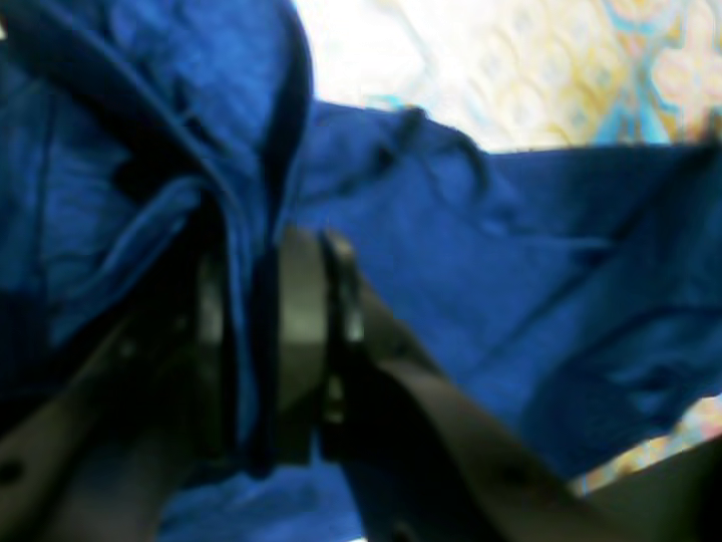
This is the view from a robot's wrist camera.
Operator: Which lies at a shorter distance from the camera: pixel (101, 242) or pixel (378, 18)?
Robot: pixel (101, 242)
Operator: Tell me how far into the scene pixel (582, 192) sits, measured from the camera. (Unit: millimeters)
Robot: 276 mm
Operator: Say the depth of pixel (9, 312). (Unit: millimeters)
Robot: 133 mm
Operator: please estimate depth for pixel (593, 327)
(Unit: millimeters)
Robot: 265 mm
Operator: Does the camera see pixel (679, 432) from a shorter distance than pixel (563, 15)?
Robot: no
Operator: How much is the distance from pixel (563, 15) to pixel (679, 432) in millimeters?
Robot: 247 mm
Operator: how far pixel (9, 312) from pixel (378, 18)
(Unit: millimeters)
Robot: 168 mm
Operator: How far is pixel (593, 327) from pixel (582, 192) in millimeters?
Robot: 64 mm
